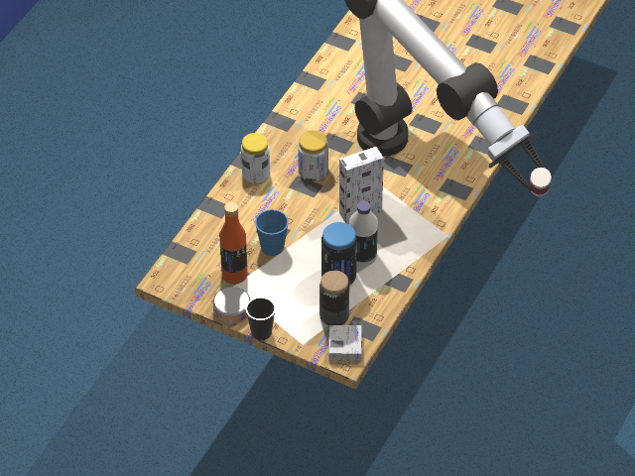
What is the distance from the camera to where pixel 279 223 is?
4890 millimetres

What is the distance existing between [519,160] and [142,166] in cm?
109.4

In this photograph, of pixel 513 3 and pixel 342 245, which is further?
pixel 513 3

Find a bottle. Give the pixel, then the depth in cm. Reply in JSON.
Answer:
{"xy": [540, 181], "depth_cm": 462.1}

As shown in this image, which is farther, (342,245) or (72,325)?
(72,325)

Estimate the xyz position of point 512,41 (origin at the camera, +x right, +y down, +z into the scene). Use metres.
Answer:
(0.496, -0.501, 5.368)

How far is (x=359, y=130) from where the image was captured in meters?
5.113

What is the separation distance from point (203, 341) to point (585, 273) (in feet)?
3.531

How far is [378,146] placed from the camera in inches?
199.95

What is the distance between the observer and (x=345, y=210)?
194.01 inches

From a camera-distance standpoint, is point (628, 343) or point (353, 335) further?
point (628, 343)

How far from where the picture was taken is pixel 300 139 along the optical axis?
16.370ft

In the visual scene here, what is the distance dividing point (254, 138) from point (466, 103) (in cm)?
57.0

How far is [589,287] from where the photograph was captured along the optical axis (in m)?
5.811

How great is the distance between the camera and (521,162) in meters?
6.122

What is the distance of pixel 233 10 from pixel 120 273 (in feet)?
3.622

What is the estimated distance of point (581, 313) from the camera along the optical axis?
18.861 ft

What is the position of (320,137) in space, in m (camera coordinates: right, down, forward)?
(0.008, -0.238, 4.994)
